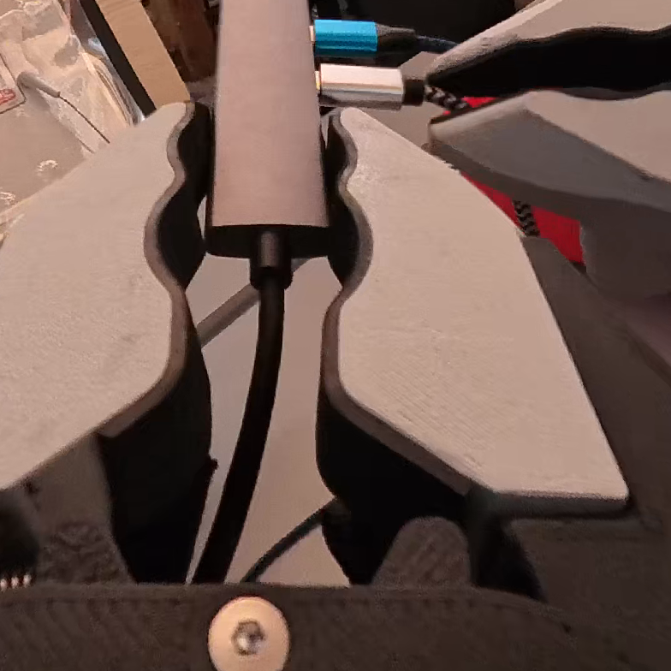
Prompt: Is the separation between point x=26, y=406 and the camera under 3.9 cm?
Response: Nope

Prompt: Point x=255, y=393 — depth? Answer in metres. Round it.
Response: ~0.11 m

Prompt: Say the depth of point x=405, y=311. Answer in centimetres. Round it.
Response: ~9 cm

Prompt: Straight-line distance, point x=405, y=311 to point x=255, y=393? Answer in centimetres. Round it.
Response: ~4 cm

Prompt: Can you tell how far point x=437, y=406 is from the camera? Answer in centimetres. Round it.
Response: ~8 cm

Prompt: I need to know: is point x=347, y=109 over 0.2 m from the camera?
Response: Nope

